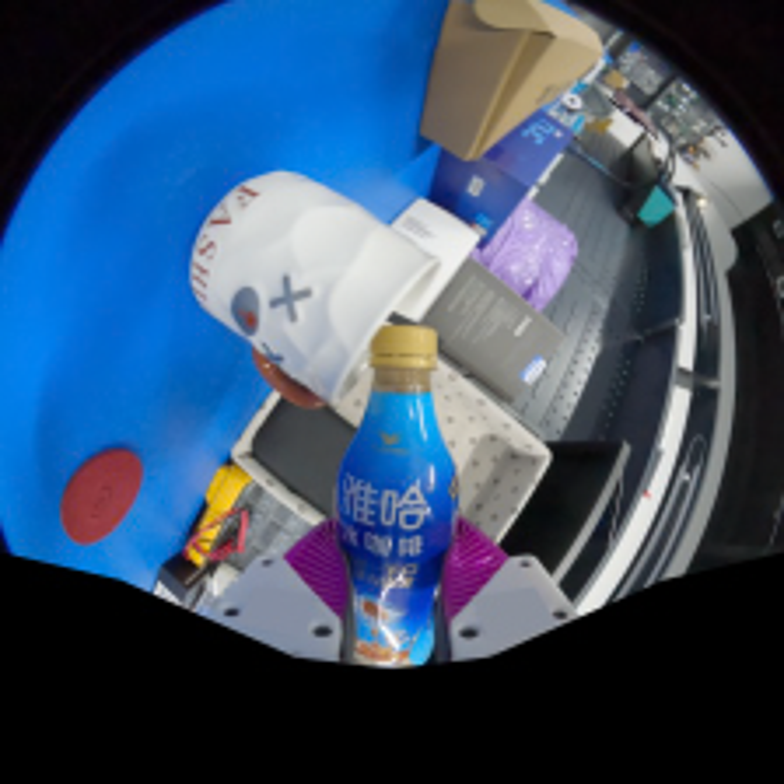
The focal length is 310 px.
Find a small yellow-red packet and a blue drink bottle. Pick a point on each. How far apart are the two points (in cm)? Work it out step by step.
Small yellow-red packet: at (222, 512), depth ≈ 31.0 cm
Blue drink bottle: at (393, 509), depth ≈ 9.9 cm
Gap across the image ≈ 23.8 cm
Depth gap = 31.0 − 9.9 = 21.1 cm
Distance = √(gap across the image² + depth gap²) = √(23.8² + 21.1²) = 31.8 cm
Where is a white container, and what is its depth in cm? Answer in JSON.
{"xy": [323, 274], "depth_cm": 9.6}
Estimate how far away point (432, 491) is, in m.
0.102
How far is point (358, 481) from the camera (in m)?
0.105
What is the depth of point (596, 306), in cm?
74.2
